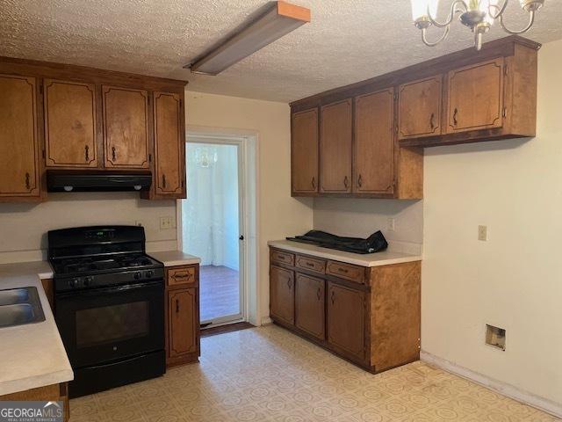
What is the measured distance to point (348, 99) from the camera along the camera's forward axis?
12.7 feet

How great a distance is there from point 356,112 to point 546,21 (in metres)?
1.66

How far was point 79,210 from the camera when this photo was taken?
11.6 ft

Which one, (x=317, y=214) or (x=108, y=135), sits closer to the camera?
(x=108, y=135)

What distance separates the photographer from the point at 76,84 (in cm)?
324

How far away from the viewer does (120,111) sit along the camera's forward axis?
3.42 m

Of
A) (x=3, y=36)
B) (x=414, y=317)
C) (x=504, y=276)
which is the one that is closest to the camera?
(x=3, y=36)

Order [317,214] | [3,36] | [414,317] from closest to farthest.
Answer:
[3,36], [414,317], [317,214]

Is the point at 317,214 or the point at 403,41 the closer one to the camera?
the point at 403,41

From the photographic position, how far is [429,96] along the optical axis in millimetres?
3121

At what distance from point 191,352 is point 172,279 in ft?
2.12

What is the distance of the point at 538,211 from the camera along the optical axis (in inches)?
109

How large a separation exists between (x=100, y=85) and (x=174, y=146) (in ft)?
2.38

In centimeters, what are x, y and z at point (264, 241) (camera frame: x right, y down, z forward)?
(-17, 32, 454)

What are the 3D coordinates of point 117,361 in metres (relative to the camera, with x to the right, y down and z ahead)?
(-1.20, 1.10, 3.13)

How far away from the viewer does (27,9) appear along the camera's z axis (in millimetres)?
2146

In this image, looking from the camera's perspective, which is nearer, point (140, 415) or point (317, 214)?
point (140, 415)

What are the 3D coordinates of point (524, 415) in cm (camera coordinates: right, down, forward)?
(155, 130, 273)

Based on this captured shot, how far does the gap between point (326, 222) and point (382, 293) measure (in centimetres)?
144

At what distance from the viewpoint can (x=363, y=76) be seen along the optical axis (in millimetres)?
3512

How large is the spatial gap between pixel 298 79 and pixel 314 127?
80cm

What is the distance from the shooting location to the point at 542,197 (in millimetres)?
2758

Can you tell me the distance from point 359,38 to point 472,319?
7.16ft
